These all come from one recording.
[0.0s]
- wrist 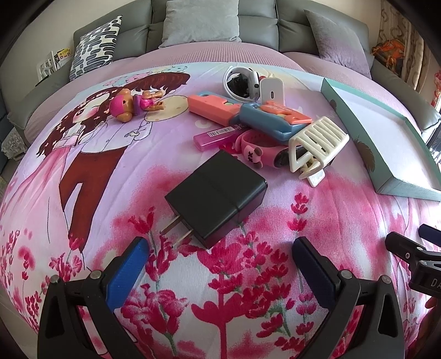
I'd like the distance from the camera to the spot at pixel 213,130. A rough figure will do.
6 inches

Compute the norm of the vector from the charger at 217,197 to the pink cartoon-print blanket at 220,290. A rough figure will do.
2 inches

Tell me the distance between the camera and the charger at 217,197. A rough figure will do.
4 inches

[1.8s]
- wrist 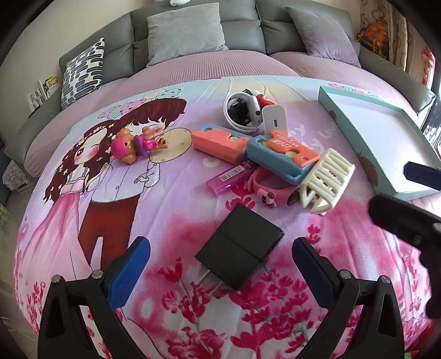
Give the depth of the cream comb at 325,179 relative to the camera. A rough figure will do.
4 inches

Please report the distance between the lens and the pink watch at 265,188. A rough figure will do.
5 inches

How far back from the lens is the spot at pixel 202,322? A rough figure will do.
4 inches

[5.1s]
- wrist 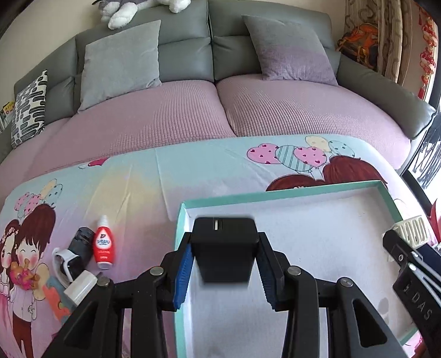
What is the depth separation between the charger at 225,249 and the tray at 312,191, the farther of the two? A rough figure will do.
4 inches

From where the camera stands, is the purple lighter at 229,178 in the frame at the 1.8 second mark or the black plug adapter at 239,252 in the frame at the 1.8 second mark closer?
The black plug adapter

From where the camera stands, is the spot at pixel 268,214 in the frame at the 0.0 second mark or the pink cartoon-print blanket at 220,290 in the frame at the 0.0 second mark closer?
The pink cartoon-print blanket at 220,290 in the frame at the 0.0 second mark

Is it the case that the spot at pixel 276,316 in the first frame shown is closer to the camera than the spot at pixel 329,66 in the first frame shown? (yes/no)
Yes

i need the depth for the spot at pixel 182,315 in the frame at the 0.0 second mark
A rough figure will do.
3 inches

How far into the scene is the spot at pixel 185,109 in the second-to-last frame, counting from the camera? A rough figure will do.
10 inches

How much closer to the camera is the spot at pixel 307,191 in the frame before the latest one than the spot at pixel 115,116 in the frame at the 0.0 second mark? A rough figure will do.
2 inches

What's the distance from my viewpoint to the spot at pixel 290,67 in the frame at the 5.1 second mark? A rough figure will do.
24 inches

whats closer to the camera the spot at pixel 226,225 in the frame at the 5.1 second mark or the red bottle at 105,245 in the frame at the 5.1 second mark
The spot at pixel 226,225 in the frame at the 5.1 second mark

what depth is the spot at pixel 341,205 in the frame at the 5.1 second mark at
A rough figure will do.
8 inches

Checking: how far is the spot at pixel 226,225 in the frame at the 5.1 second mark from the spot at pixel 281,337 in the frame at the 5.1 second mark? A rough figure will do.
5 inches

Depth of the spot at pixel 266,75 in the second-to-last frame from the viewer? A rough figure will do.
14 inches

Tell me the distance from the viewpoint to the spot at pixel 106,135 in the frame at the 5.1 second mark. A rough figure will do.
16 inches

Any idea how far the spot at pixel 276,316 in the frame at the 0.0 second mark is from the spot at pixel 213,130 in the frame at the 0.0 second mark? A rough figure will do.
6 inches

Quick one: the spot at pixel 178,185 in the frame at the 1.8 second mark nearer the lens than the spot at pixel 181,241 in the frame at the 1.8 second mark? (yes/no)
No

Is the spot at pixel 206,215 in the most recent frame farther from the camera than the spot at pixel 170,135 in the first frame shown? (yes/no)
Yes

